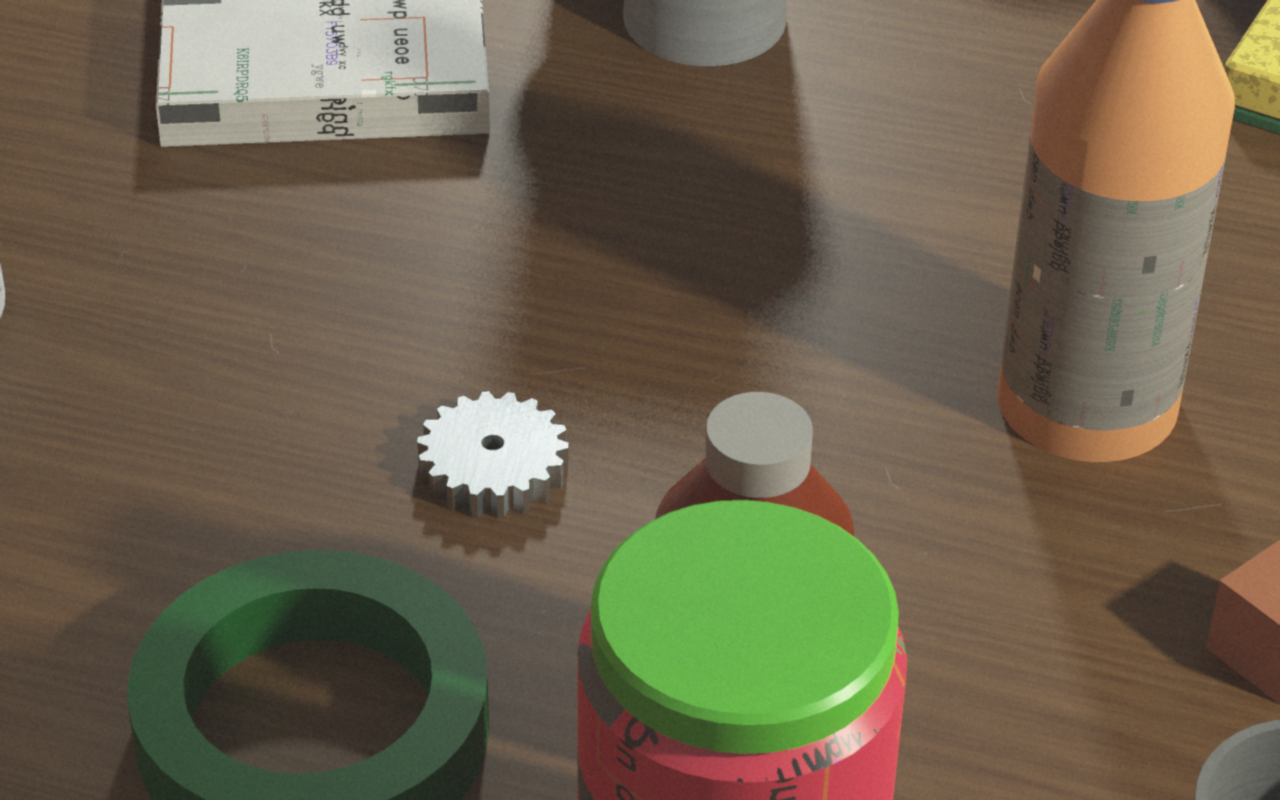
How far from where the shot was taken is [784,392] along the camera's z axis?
106.4 cm

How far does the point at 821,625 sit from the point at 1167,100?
0.249m

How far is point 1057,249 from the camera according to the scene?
98.8cm

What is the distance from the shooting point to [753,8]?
1.191 meters

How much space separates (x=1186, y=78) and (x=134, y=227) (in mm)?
402

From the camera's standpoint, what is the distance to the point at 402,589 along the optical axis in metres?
0.958

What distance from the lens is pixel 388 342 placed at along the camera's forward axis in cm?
108.0

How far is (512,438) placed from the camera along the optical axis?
102.9 cm

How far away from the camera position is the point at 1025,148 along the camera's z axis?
116.8cm

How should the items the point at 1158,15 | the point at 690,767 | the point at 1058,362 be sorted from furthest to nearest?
the point at 1058,362 > the point at 1158,15 > the point at 690,767

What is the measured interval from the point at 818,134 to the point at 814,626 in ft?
1.375

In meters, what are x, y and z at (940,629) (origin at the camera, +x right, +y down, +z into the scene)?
(0.097, 0.074, 0.982)

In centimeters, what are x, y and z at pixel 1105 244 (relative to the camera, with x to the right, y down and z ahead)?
(15.0, -5.0, 97.6)

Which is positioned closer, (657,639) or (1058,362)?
(657,639)

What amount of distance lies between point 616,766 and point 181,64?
0.466m

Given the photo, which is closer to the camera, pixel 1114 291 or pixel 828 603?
pixel 828 603

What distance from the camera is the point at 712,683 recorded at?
0.771 meters
